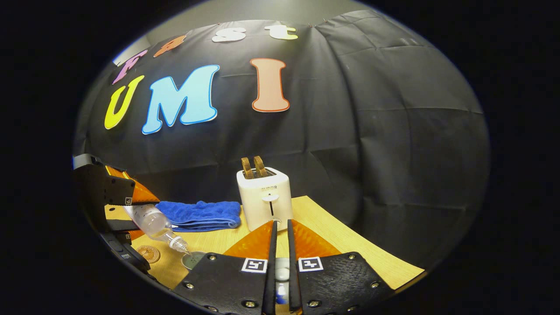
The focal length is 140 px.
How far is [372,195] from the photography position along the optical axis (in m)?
0.394

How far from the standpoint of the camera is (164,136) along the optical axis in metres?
0.391

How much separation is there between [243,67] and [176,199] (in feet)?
2.272

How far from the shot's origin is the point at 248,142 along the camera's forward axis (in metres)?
0.510

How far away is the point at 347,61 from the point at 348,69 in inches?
2.24

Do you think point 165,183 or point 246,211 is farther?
point 165,183

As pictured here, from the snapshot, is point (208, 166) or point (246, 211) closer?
point (246, 211)

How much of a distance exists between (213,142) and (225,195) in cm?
23.3

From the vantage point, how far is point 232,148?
0.493m

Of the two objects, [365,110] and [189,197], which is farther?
[189,197]

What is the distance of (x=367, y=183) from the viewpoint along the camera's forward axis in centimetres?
41.9

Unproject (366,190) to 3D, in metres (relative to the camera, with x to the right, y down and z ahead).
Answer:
(0.308, 0.120, 0.424)

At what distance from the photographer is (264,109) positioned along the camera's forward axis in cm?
51.7

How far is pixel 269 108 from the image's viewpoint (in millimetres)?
522

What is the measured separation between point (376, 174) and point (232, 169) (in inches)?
20.12

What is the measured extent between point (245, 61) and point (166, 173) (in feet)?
2.081

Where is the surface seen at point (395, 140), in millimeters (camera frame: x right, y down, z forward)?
(367, -73, 331)

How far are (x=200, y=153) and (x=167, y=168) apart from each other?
0.522 ft

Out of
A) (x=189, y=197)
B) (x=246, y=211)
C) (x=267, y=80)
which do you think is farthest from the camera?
(x=267, y=80)

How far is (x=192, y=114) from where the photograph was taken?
0.417 meters

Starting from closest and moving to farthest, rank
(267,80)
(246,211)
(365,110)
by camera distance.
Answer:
(246,211) < (365,110) < (267,80)

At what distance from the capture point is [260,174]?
1.267 ft

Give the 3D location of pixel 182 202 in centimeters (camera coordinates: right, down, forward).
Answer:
(-39.9, 19.4, 44.6)
